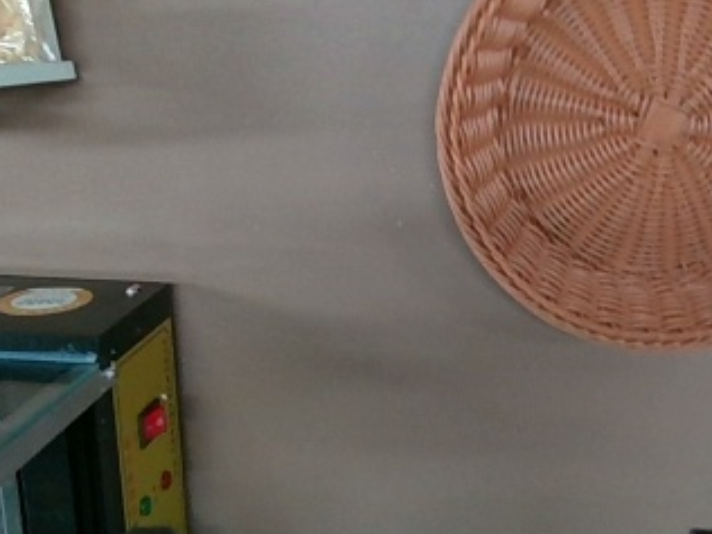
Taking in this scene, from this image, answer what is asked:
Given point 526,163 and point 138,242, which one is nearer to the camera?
point 526,163

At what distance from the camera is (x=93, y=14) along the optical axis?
2.089 feet

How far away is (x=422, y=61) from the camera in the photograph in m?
0.599

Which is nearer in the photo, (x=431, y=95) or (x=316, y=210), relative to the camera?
(x=431, y=95)

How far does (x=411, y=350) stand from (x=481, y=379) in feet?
0.187

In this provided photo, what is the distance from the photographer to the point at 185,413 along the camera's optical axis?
2.323 ft

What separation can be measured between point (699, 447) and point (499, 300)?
7.57 inches

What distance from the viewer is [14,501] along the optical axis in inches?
23.82

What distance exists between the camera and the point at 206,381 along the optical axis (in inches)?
27.46

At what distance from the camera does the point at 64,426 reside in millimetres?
515

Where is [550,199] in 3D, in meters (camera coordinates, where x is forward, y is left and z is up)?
(0.592, -0.135, 0.047)

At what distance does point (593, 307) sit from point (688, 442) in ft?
0.493

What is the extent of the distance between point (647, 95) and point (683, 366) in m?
0.203

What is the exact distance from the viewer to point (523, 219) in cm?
59.4

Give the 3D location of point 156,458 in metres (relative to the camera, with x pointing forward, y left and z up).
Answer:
(0.653, 0.139, -0.136)

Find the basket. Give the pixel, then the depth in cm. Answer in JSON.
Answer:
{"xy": [674, 116], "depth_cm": 56.2}

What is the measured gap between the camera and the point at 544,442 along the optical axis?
0.657 meters

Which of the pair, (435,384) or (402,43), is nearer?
(402,43)
